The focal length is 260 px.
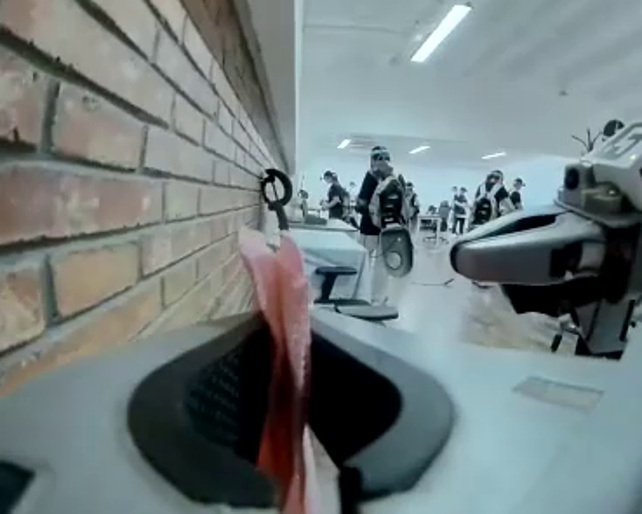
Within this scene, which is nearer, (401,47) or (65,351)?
(65,351)

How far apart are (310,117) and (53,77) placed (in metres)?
4.104

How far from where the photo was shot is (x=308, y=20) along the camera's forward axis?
6.691 ft

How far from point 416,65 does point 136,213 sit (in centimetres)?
435.1

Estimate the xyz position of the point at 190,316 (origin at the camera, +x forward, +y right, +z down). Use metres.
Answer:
(0.416, -0.213, 0.108)

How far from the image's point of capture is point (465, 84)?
331.0cm

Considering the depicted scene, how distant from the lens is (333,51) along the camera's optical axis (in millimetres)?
2812

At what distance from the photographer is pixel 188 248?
0.380 metres

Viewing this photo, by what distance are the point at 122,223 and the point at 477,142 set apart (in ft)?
16.204

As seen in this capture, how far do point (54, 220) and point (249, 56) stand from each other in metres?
0.753

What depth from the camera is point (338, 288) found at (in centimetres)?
168.1

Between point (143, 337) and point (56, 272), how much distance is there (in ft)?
0.522

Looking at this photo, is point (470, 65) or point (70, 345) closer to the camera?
point (70, 345)

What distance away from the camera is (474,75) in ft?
10.546

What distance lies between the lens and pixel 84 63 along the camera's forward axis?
10.6cm

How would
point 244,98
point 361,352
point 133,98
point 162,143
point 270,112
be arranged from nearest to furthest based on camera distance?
1. point 361,352
2. point 133,98
3. point 162,143
4. point 244,98
5. point 270,112

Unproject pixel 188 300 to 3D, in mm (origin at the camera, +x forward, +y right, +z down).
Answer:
(405, -212, 80)

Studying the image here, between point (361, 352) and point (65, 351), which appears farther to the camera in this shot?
point (65, 351)

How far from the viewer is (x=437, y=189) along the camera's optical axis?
5.195 meters

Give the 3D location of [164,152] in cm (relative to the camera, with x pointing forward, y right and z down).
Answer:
(26.0, -18.7, -11.9)

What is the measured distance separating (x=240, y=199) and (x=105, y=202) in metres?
0.580

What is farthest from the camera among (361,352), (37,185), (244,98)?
(244,98)

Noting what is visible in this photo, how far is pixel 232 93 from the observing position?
1.652 feet
